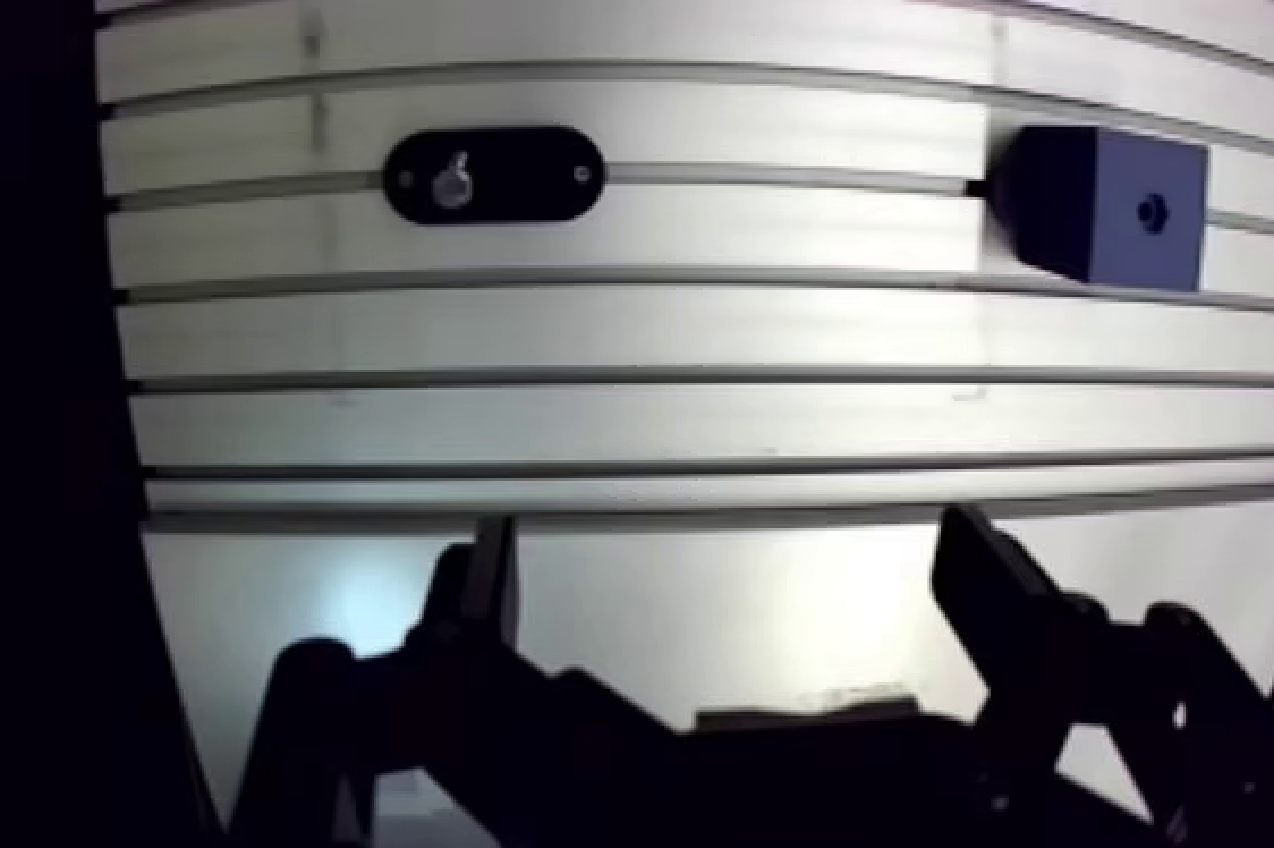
**Question:** From this vantage point, how far off is the blue block? I need it in centimetres.
**Answer:** 33.5 cm

**Question:** Give me a length estimate for the black holder. I need it in centimetres.
**Answer:** 10.5 cm

**Question:** How far is the bare table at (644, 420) from me, looking through this camera? I need it in centimetres.
**Answer:** 44.0 cm

**Question:** Give me the direct distance from the black holder at (493, 177) to the bare table. I need it in centimetres.
**Answer:** 14.3 cm

